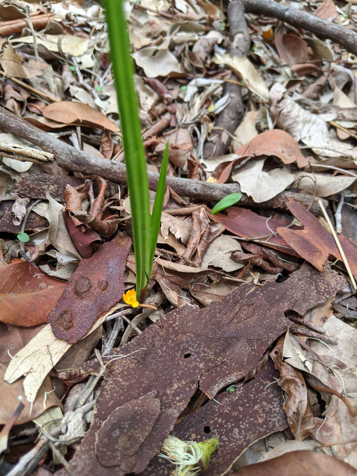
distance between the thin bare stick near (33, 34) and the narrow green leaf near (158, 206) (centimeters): 32.4
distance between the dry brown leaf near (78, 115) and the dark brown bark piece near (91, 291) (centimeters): 20.6
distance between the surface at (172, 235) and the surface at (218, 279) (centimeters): 5.7
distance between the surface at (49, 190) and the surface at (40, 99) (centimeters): 14.3
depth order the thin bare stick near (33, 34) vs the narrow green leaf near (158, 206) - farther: thin bare stick
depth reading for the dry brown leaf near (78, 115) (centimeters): 36.8
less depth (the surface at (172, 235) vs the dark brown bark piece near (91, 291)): dark brown bark piece near (91, 291)
